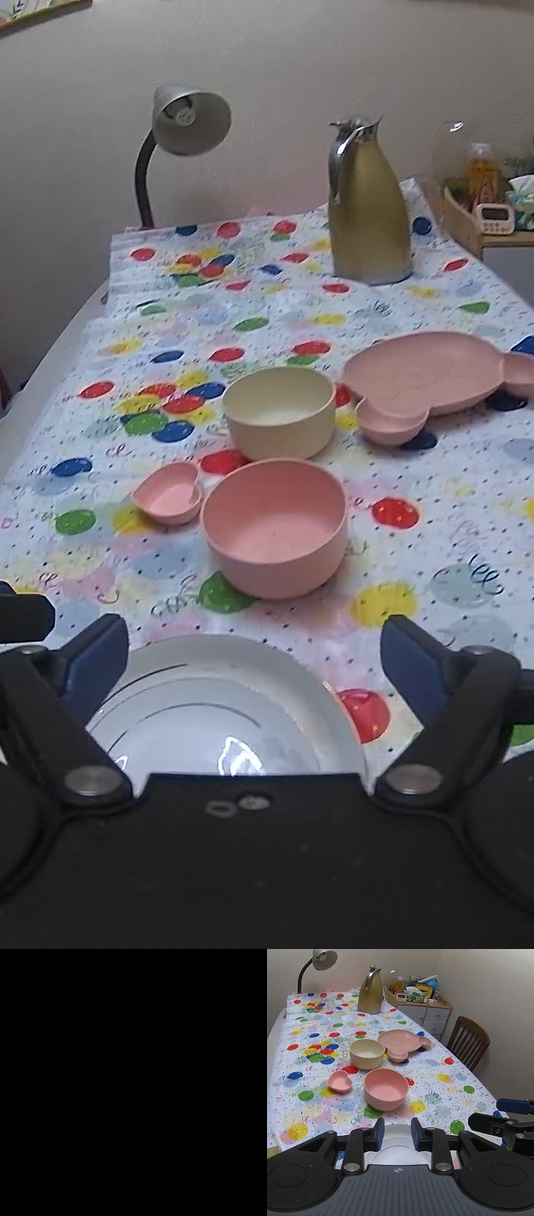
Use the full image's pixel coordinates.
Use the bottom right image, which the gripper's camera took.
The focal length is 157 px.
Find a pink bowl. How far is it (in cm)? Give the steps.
Position in the image: (386, 1092)
Edge pixels: (363, 1084), (406, 1095)
Span in pixels = sqrt((406 - 363)^2 + (1095 - 1084)^2) = 44 px
Physical span: about 11.2 cm
Distance = focal length * physical span / span in pixels = 157 * 11.2 / 44 = 40.0 cm
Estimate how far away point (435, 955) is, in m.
1.09
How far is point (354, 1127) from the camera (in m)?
0.34
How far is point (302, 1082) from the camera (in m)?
0.39
